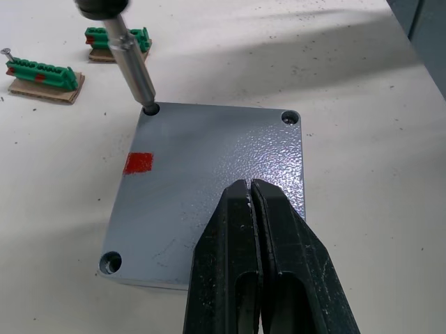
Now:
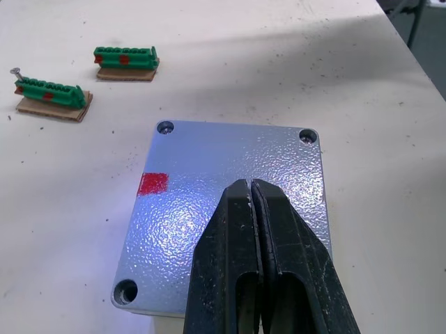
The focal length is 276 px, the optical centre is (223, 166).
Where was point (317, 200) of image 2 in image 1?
[295, 179]
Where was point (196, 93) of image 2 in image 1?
[187, 75]
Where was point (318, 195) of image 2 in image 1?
[297, 175]
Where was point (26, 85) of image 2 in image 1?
[17, 66]
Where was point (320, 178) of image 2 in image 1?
[299, 158]
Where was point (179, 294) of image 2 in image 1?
[161, 266]
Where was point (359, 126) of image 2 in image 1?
[348, 110]
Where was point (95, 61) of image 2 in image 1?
[87, 42]
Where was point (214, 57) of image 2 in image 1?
[207, 38]
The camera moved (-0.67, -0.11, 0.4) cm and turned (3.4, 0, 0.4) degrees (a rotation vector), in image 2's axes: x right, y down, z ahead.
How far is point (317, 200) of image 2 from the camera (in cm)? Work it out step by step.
In image 1: (295, 179)
Lens distortion: small
Corrected for the turn = (295, 179) rotated by (-3.4, 0, -0.4) degrees = (295, 195)
Shift in x = 295 - 317 = -22 px
Pixels from centre = 295 - 223 = 72 px
Depth = (focal length * move right - pixels from centre * move ahead) / shift = (276 * (-0.67) - 72 * 0.4) / (-22) = (-184.92 - 28.8) / (-22) = -213.72 / (-22) = 9.7 cm
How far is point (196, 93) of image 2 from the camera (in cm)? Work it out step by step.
In image 1: (187, 75)
Lens distortion: small
Corrected for the turn = (187, 75) rotated by (-3.4, 0, -0.4) degrees = (187, 93)
Shift in x = 187 - 196 = -9 px, too small to triangulate
Depth by eye ~ 21.1 cm
